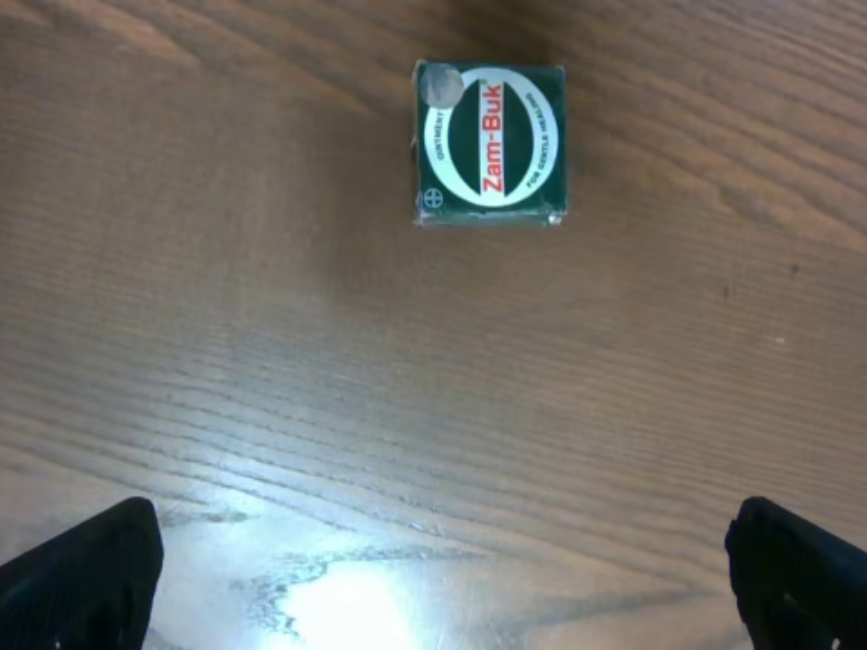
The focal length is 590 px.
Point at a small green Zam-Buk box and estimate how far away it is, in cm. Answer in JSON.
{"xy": [492, 107], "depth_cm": 23.9}
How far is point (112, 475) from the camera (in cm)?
24.8
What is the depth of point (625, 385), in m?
0.278
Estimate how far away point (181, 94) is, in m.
0.246
